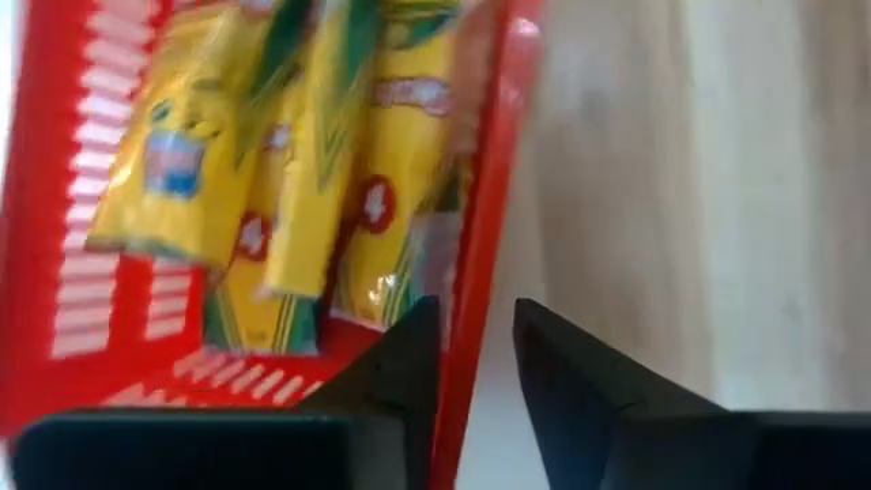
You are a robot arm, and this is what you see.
the red basket at (101, 335) depth (from camera)	13 centimetres
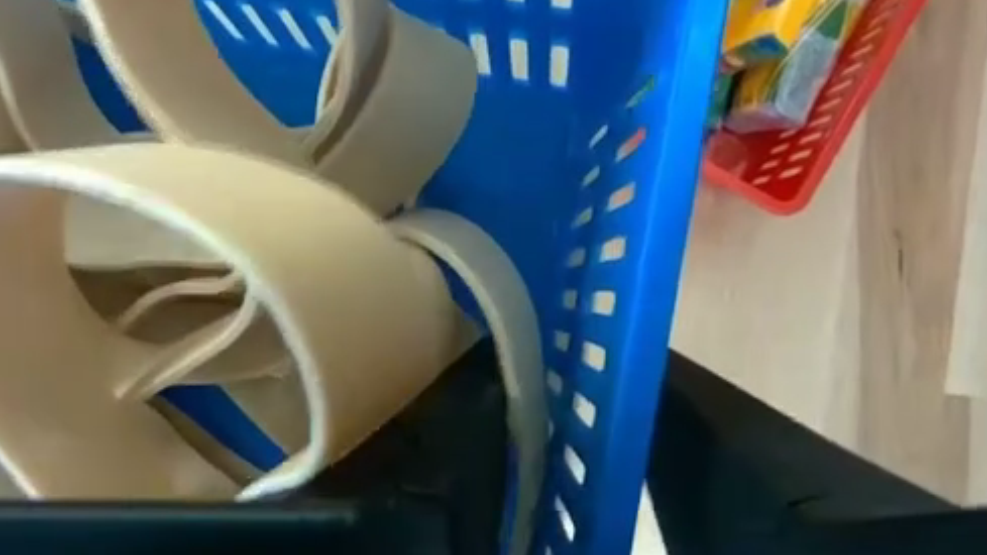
the red basket at (772, 166) depth (from camera)	23 centimetres
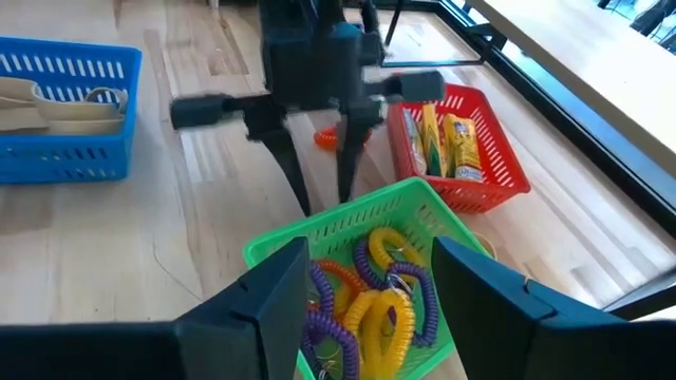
the red basket at (470, 196) depth (from camera)	31 centimetres
